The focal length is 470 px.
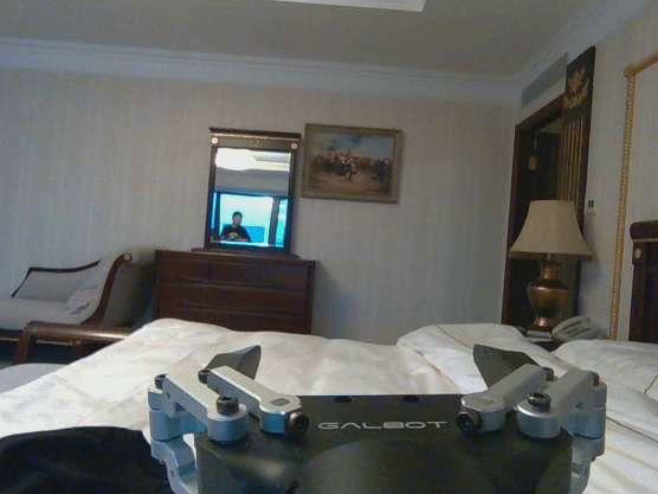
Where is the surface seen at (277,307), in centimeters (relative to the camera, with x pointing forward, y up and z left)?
(333.6, -43.0, 36.5)

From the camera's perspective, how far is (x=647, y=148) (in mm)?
2102

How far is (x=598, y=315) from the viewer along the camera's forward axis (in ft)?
7.858

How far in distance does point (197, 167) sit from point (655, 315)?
3.257 meters

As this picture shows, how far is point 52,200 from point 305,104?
221.1cm

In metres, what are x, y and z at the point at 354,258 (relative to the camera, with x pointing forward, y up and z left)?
(3.825, -0.097, -0.210)

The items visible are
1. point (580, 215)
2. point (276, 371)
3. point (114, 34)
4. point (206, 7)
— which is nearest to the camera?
point (276, 371)

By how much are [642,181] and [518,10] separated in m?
1.338

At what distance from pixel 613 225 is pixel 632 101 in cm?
62.0

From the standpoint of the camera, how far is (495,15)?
2.873 m

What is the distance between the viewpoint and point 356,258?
3.825m

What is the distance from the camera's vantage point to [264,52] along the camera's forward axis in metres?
3.694

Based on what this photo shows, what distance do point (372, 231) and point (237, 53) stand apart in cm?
179.7

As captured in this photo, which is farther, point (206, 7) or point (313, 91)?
point (313, 91)

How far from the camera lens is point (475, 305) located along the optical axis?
12.490 ft

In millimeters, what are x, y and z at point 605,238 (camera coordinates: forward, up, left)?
(2391, 43, -1450)

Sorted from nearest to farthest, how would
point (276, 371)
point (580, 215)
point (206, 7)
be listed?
point (276, 371) < point (580, 215) < point (206, 7)

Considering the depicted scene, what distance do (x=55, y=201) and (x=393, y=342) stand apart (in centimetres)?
299.3

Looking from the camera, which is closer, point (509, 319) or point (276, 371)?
point (276, 371)

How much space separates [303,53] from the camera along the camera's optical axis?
3661mm

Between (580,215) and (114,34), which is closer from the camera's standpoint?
(580,215)

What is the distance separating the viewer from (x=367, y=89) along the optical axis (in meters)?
3.833

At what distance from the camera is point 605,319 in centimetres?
233.0
